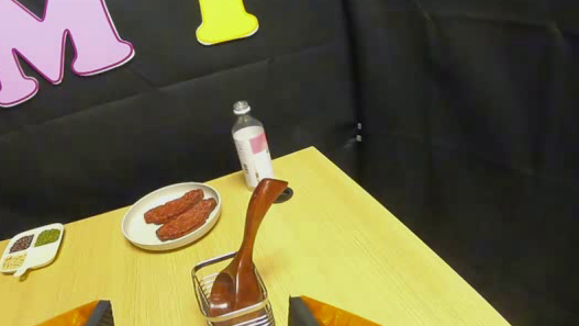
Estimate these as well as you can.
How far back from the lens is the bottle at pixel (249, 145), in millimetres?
640 mm or so.
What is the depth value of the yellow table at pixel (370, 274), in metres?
Around 0.449 m.
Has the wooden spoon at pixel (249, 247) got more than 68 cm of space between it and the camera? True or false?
false
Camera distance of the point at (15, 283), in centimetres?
About 48.7 cm from the camera.
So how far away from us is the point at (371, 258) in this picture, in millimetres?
Its depth is about 477 mm.
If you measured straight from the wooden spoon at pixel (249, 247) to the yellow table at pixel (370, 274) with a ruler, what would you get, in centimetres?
Looks like 18.2 cm.
